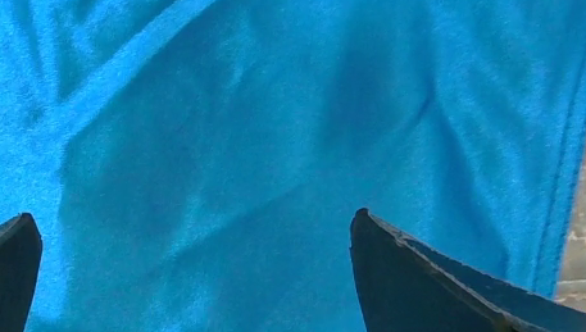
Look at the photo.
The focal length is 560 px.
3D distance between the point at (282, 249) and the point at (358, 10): 7.6 centimetres
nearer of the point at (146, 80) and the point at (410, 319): the point at (410, 319)
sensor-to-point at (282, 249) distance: 17.5 centimetres
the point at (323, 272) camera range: 17.8 centimetres
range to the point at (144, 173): 16.4 centimetres
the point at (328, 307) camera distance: 18.0 centimetres
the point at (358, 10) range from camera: 17.2 centimetres
